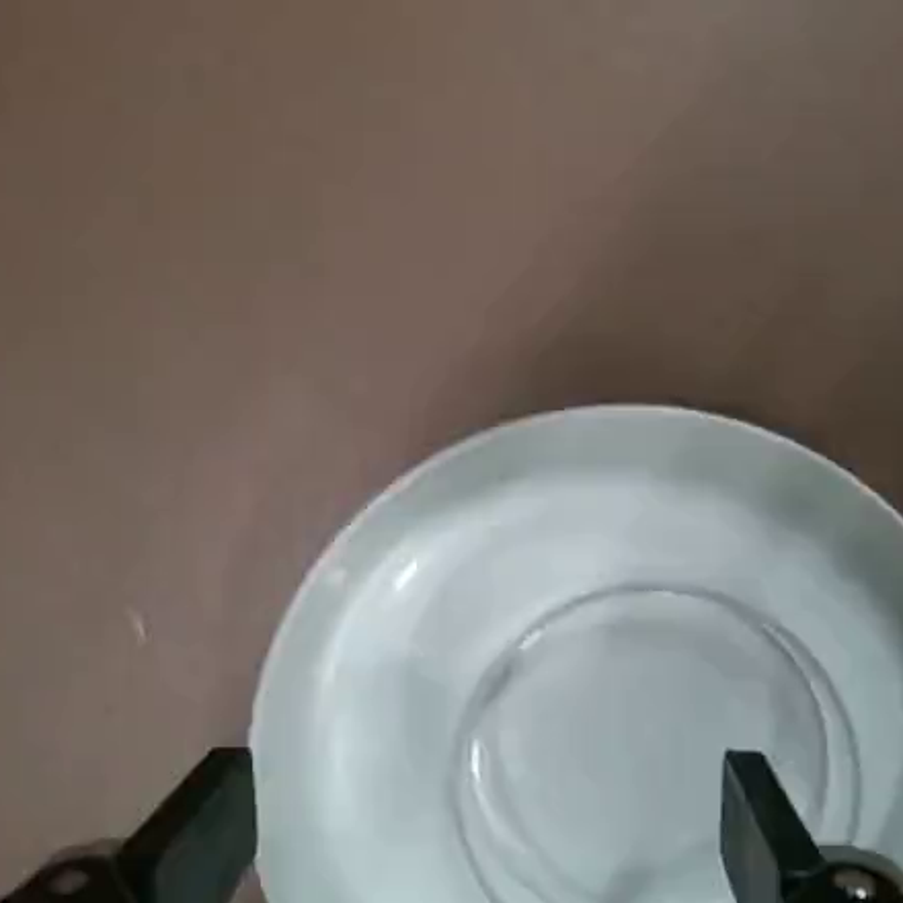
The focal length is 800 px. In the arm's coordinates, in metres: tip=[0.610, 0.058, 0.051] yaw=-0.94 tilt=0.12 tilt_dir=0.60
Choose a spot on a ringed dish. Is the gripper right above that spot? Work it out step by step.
Ringed dish: pixel (631, 696)
Spot straight below the gripper: (505, 702)
Offset right in the image ≈ 0.031 m
Offset up in the image ≈ 0.001 m
Image right, in the arm's axes = (cos(yaw), sin(yaw)) = (cos(-0.94), sin(-0.94)) = (0.590, -0.808)
Image up, in the arm's axes = (-sin(yaw), cos(yaw)) = (0.808, 0.590)
Move = offset right × image right + offset up × image up = 0.031 × (0.590, -0.808) + 0.001 × (0.808, 0.590) = (0.019, -0.024) m
New position = tip + move = (0.610, 0.058) + (0.019, -0.024) = (0.629, 0.034) m
Distance to move = √(0.019² + (-0.024)²) = 0.031 m
Lined up (within 0.02 m)? 0.031 ≥ 0.02, so no
